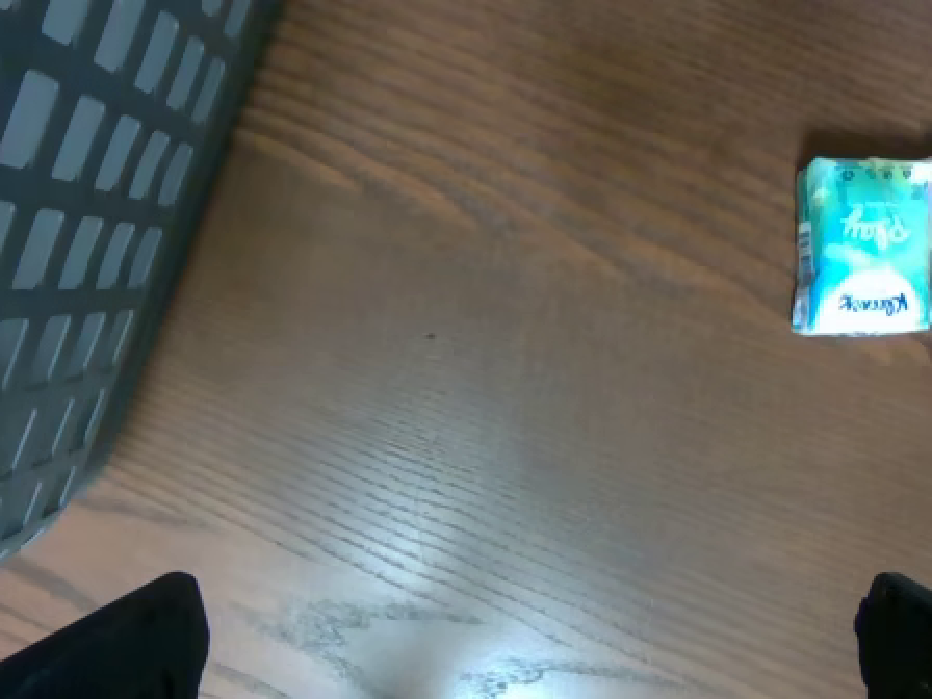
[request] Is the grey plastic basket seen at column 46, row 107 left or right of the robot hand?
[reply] left
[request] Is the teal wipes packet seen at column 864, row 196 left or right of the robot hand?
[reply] right
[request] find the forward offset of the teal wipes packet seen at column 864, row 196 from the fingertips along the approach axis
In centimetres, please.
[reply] 21.6
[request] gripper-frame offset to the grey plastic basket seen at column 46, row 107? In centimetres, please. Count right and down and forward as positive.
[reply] [-13.1, -5.8, 12.6]
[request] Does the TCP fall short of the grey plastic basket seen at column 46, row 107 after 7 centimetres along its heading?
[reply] yes
